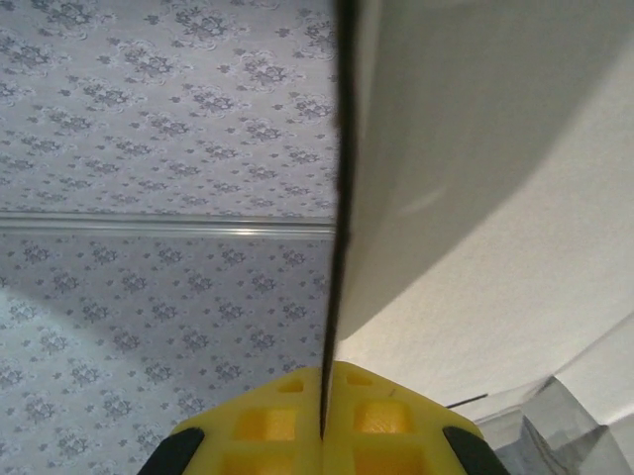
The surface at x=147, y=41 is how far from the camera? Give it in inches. Roughly 15.9 in from the viewpoint.
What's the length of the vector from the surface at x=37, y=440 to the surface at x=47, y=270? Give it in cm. They're about 30.7 cm apart.
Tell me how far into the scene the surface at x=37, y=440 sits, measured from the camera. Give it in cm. About 66.1 cm.
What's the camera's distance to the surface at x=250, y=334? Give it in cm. Approximately 77.5 cm.
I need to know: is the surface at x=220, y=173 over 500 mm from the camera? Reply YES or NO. YES
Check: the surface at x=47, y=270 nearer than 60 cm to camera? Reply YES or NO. NO
